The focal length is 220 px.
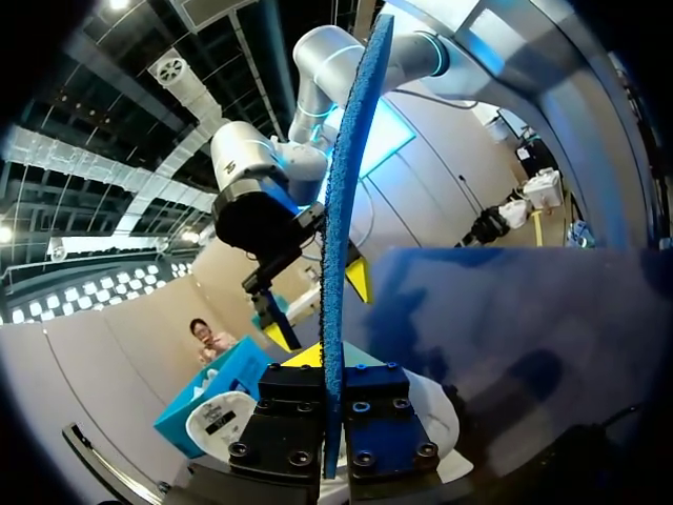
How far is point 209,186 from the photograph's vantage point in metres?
5.370

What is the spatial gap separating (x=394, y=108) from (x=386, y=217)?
48.09 inches

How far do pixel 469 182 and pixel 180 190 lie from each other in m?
5.945

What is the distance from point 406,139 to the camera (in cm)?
139.1

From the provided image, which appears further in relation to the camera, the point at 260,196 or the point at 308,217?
the point at 308,217

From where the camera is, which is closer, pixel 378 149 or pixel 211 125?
pixel 378 149

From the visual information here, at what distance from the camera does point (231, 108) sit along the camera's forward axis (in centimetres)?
373.4

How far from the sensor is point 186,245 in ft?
20.441

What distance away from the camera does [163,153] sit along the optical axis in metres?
3.175

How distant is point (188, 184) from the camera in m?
4.564

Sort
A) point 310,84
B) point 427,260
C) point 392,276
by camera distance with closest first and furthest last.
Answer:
point 310,84
point 427,260
point 392,276

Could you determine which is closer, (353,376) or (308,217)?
(353,376)

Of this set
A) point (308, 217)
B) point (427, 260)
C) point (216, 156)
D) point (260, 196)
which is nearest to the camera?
point (260, 196)

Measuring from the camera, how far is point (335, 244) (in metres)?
0.065

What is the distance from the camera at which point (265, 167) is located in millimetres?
259

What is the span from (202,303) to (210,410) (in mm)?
2773

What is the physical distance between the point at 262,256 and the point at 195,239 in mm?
7673

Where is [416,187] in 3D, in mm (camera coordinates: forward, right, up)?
(2083, 842, 714)

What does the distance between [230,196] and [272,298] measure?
118mm

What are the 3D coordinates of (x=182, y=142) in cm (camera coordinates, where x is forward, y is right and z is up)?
(333.3, -312.6, 237.3)

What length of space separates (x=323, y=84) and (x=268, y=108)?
5.564 meters

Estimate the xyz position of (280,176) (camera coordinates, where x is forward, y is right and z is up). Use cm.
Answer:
(27.7, -7.2, 10.9)

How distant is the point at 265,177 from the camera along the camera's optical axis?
0.796 feet
